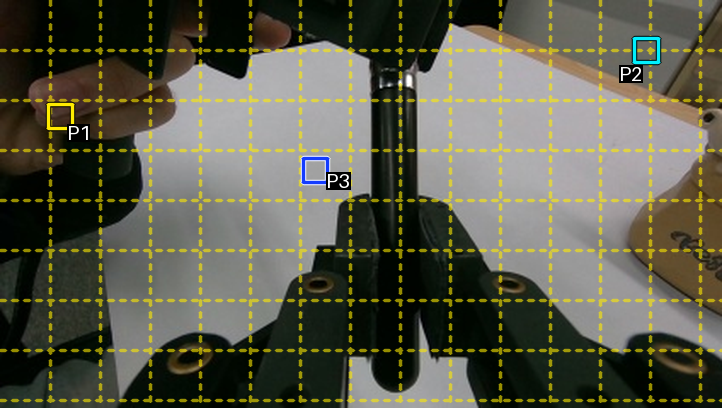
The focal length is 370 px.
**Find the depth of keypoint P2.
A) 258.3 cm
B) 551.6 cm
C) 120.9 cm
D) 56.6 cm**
C) 120.9 cm

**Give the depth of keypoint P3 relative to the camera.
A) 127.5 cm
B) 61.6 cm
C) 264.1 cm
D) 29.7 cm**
D) 29.7 cm

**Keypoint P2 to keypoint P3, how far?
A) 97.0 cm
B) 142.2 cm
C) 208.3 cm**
B) 142.2 cm

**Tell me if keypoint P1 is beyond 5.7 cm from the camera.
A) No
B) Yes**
B) Yes

